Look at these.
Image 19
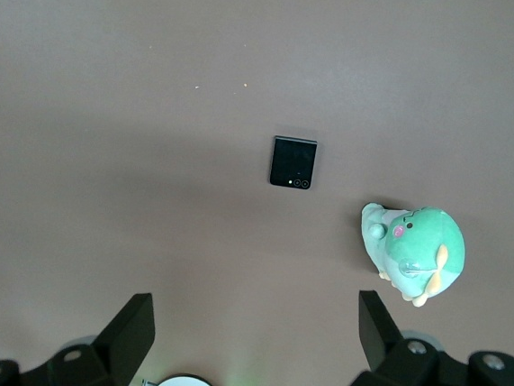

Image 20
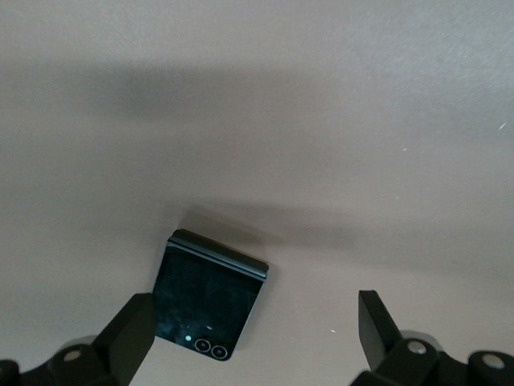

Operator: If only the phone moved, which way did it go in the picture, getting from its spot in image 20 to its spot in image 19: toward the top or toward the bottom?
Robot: Toward the top
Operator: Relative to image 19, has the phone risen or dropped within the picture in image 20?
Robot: Dropped
